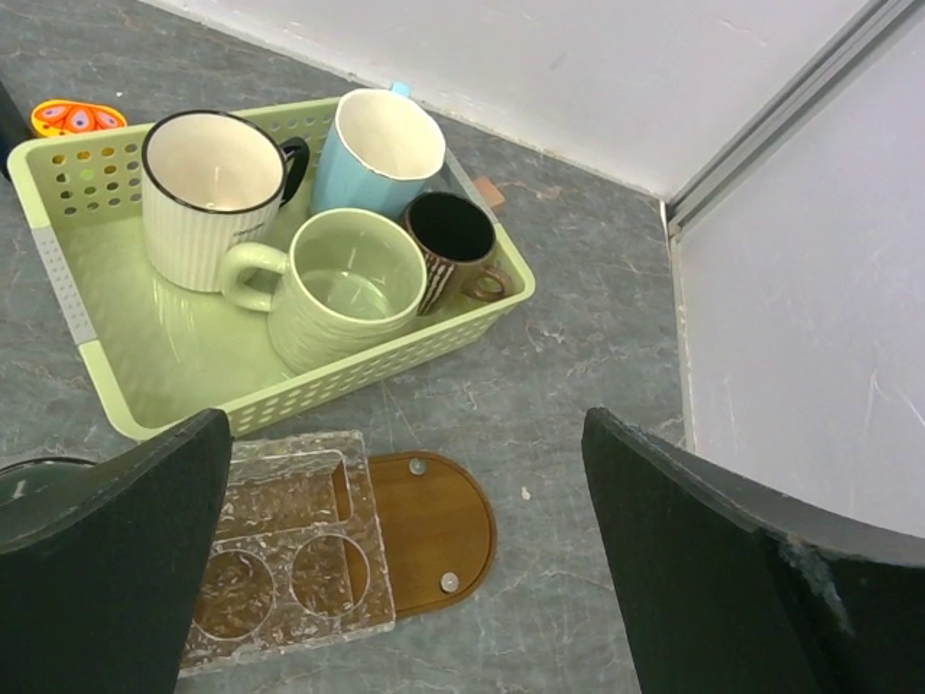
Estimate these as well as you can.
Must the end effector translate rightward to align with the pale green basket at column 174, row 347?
nope

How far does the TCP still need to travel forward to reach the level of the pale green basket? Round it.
Approx. 19cm.

